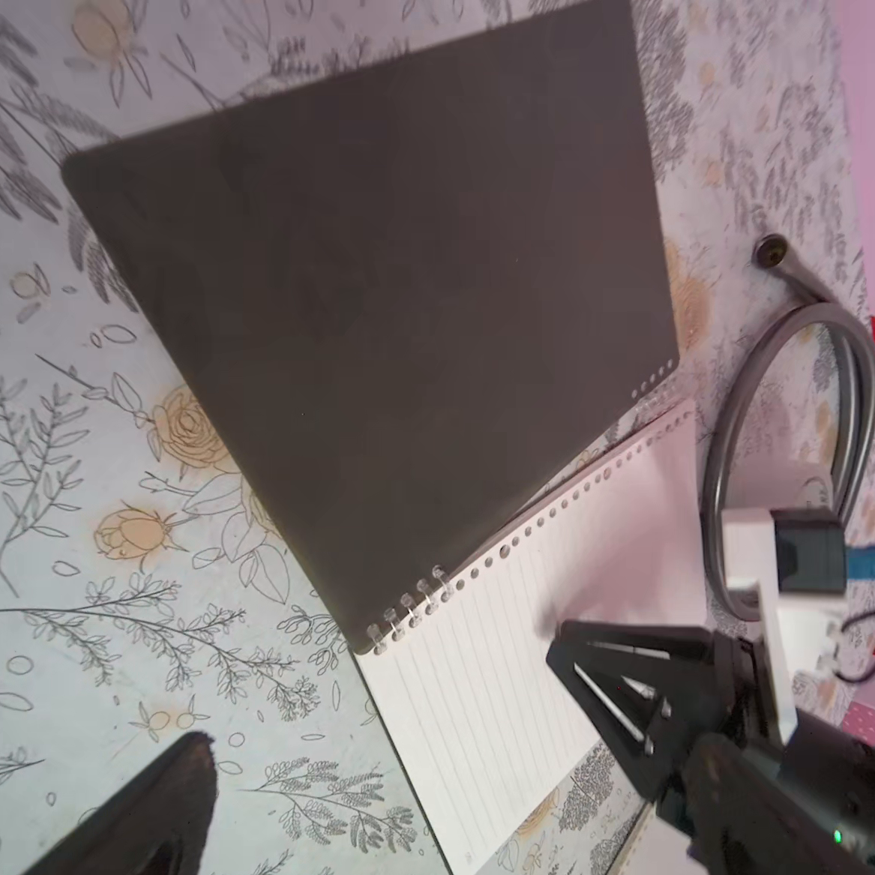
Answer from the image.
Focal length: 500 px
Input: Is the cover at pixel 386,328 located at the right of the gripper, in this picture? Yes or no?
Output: No.
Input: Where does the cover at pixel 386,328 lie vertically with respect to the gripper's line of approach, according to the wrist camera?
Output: 0.042 meters up.
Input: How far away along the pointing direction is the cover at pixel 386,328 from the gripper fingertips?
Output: The cover at pixel 386,328 is 0.146 meters ahead.
